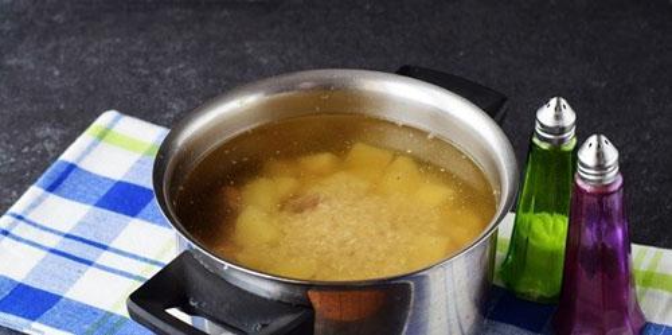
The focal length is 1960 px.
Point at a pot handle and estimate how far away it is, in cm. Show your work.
Location: (461, 89)
Opposite edges: (402, 66), (506, 108)
Size in pixels = √((506 − 402)² + (108 − 66)²) = 112 px
Real size ≈ 6.7 cm
Distance = focal length × real size / size in pixels = 1960 × 6.7 / 112 = 117.2 cm
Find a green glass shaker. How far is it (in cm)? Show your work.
Location: (542, 207)
Opposite edges: (528, 299), (558, 97)
Size in pixels = √((558 − 528)² + (299 − 97)²) = 204 px
Real size ≈ 12.1 cm
Distance = focal length × real size / size in pixels = 1960 × 12.1 / 204 = 116.3 cm
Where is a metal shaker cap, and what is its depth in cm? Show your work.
Location: (598, 160)
Opposite edges: (597, 135), (598, 183)
Size in pixels = √((598 − 597)² + (183 − 135)²) = 48 px
Real size ≈ 2.7 cm
Distance = focal length × real size / size in pixels = 1960 × 2.7 / 48 = 110.2 cm
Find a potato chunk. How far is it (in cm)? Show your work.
Location: (268, 191)
Opposite edges: (241, 199), (297, 183)
Size in pixels = √((297 − 241)² + (199 − 183)²) = 58 px
Real size ≈ 3.4 cm
Distance = focal length × real size / size in pixels = 1960 × 3.4 / 58 = 114.9 cm
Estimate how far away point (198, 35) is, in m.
1.543
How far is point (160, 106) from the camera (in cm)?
144.3
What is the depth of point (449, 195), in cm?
113.1
